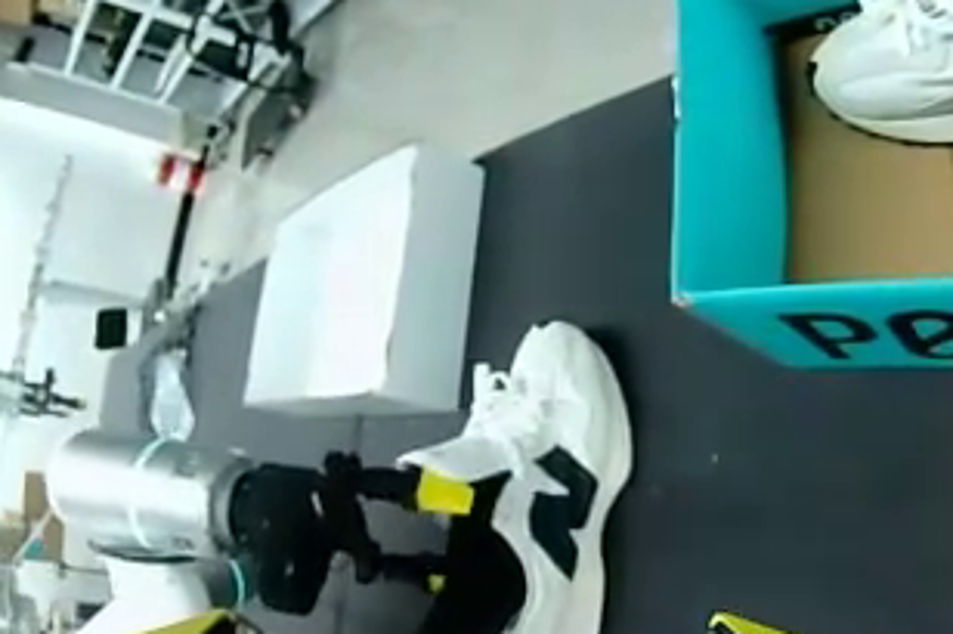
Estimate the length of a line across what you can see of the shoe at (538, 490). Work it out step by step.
Actual size ≈ 23.8 cm
Edges: (485, 366), (599, 630)
Size in the image = √((599 − 485)² + (630 − 366)²) = 288 px
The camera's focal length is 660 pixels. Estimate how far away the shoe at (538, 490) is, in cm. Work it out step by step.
Distance from the camera = focal length × actual size / size in the image = 660 × 23.8 / 288 = 54.5 cm
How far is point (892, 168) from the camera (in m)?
0.379
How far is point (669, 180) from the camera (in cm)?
53.9
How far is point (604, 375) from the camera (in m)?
0.533
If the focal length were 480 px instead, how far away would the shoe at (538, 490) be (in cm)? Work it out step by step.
Distance from the camera = focal length × actual size / size in the image = 480 × 23.8 / 288 = 39.7 cm
